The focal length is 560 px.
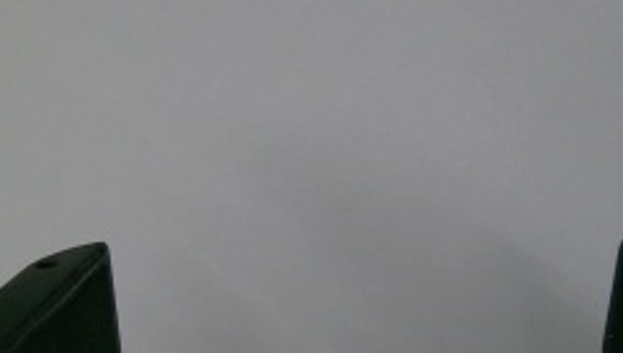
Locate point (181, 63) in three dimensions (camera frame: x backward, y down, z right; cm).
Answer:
(-20.0, -3.9, -4.6)

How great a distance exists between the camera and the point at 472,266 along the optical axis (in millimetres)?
152

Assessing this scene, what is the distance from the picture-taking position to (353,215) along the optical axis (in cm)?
16.3

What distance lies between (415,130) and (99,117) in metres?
0.104

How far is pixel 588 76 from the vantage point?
0.629 feet

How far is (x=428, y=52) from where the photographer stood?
20.0 cm

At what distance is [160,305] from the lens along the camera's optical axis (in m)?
0.148

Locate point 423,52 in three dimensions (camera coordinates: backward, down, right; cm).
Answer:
(-20.0, -4.3, 3.9)

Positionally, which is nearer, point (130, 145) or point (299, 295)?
point (299, 295)

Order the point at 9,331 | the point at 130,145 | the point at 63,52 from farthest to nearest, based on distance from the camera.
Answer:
the point at 63,52
the point at 130,145
the point at 9,331

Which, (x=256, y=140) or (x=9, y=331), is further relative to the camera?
(x=256, y=140)

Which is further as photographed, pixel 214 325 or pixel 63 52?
pixel 63 52

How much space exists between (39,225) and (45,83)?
58 millimetres

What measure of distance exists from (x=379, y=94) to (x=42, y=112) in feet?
0.370

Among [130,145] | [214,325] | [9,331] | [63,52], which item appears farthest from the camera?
[63,52]

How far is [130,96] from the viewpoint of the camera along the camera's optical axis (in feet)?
0.628

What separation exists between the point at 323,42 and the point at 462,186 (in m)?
0.075

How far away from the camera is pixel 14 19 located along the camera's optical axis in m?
0.216

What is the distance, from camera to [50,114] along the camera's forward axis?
188 mm

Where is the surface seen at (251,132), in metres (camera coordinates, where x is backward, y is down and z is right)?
(-0.181, -0.014, -0.019)

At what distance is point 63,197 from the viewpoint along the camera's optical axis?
0.554 ft

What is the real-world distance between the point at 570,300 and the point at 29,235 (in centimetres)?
15.2

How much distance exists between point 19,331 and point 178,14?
0.555 feet
